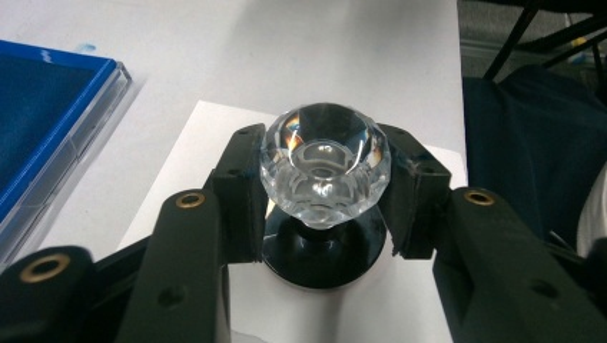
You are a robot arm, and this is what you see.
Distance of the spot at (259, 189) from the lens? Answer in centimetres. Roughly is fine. 8 cm
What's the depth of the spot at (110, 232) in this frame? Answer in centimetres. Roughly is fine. 13 cm
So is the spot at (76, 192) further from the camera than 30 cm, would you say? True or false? false
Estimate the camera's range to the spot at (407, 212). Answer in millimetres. 79 mm
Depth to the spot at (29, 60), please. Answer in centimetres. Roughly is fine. 17 cm
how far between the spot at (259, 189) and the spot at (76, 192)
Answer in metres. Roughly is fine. 0.11 m
